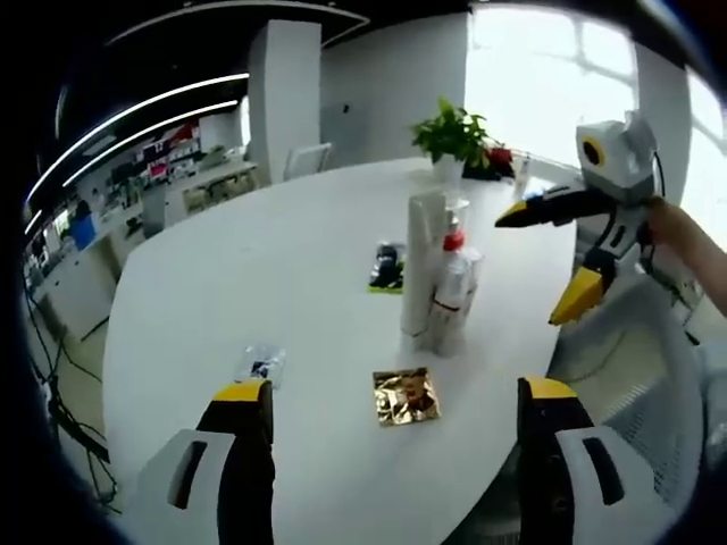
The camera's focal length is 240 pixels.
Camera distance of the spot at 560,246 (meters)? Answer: Somewhere near 0.520 m.
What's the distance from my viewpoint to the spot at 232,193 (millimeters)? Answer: Close to 3022 mm.
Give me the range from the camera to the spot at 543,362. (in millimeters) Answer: Roughly 254 mm.
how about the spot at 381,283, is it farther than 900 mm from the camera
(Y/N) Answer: N
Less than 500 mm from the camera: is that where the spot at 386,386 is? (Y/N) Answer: Y
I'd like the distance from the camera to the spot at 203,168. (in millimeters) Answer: Depth: 2801 mm.
